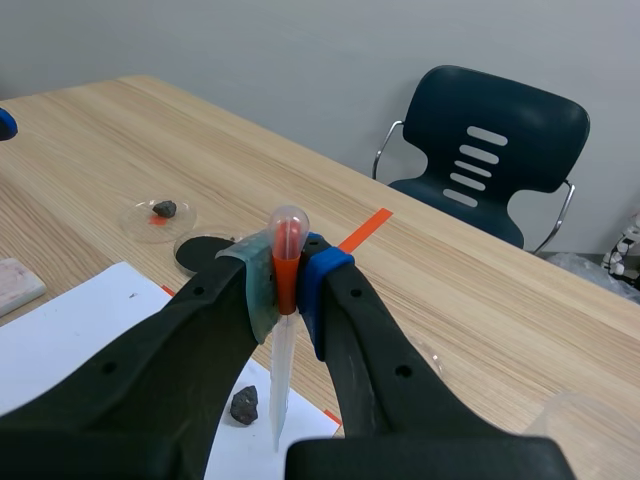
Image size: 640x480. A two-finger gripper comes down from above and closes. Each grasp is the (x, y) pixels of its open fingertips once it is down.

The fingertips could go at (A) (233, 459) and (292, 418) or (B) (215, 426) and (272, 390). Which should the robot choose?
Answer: B

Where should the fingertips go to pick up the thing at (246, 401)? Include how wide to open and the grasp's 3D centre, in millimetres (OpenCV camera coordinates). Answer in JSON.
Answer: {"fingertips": [[217, 409], [269, 405]], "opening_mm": 44, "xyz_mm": [-70, 145, 333]}

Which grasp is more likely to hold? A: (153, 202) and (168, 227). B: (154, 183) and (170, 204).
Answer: A

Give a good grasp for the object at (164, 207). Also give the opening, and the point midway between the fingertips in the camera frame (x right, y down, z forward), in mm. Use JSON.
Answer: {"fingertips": [[144, 224], [188, 201]], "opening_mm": 71, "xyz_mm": [-209, -34, 513]}

